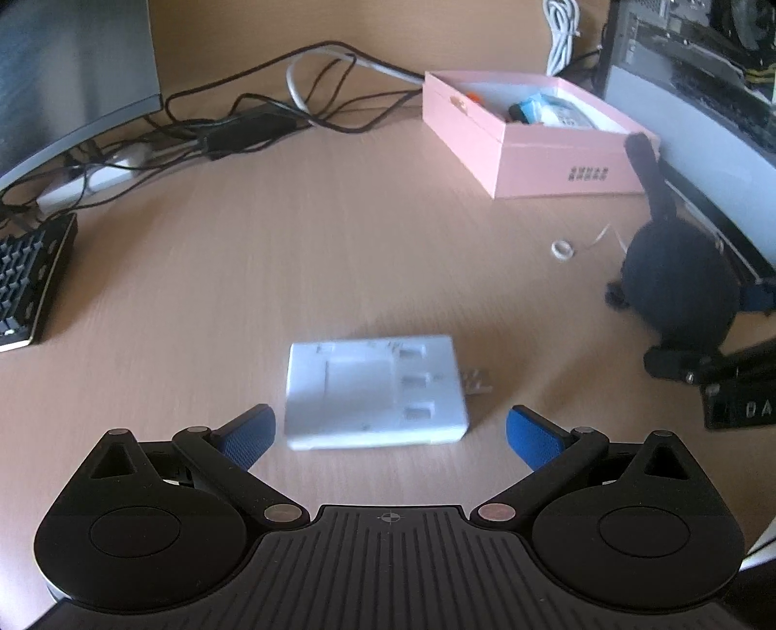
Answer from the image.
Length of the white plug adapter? ~7.8cm
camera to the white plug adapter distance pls ~15.6cm
